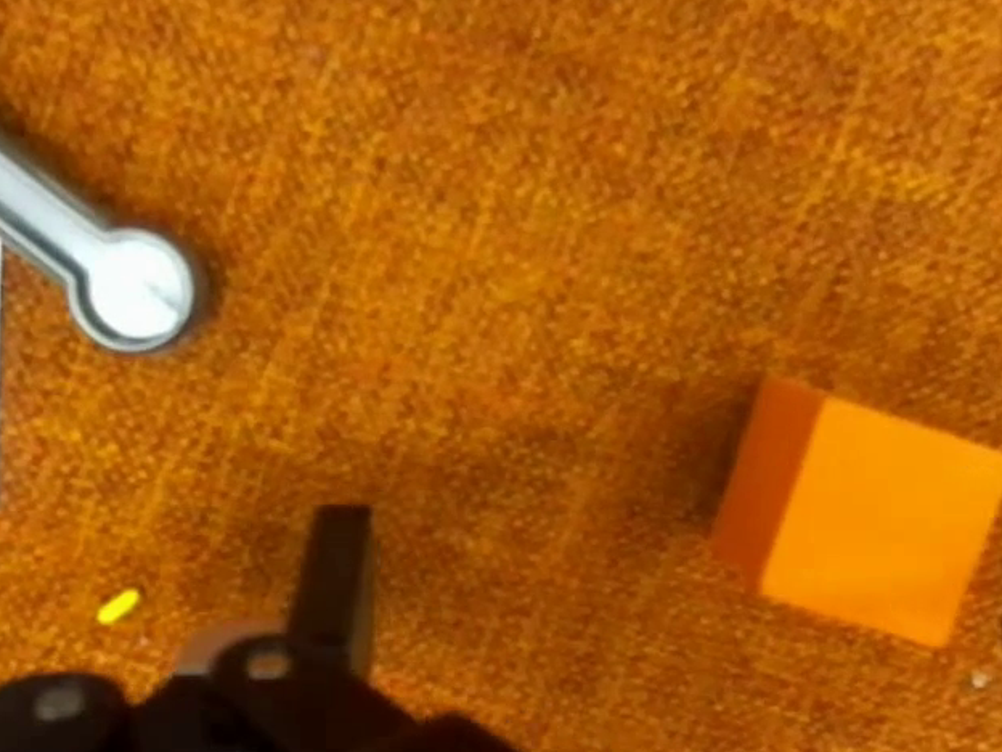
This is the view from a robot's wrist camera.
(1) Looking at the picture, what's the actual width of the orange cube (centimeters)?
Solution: 3.2 centimeters
